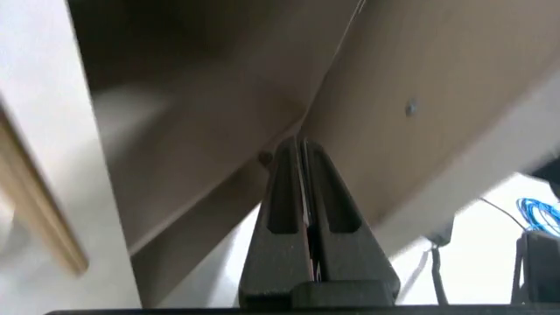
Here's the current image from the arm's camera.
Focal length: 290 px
[request] From the camera's viewpoint, is the spot at <214, 277> closer in than the spot at <162, 245>? (Y/N)
[reply] N.
[request] From the camera's viewpoint, is the spot at <151, 229> closer in than the spot at <186, 229>? (Y/N)
[reply] Y.
[request] From the camera's viewpoint, is the spot at <290, 56> closer in than the spot at <191, 238>? (Y/N)
[reply] Y.
